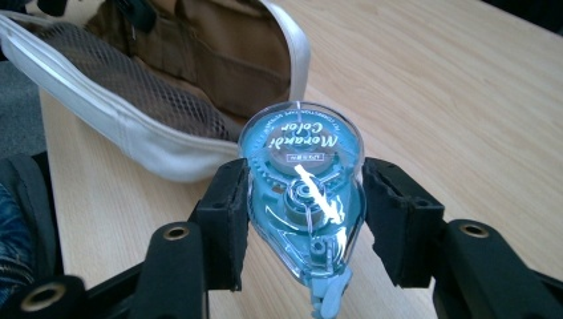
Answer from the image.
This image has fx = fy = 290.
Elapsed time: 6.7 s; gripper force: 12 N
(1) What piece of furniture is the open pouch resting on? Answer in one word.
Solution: Table
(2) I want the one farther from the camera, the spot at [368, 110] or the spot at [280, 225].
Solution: The spot at [368, 110].
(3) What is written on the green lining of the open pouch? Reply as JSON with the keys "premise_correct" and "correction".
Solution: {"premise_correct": false, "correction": "The lining of the open pouch is brown, not green, and no writing can be seen on it."}
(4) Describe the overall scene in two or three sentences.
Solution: A black two-jawed gripper holds a translucent blue correction tape dispenser above a light wood-grain table. Behind it, an open pouch with a white outside and a brown lining with a mesh pocket rests on the table.
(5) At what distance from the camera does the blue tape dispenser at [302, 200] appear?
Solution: 8.6 cm.
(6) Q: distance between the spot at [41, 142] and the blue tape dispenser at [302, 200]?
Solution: 129.4 cm.
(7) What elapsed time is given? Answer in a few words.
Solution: 6.7 s
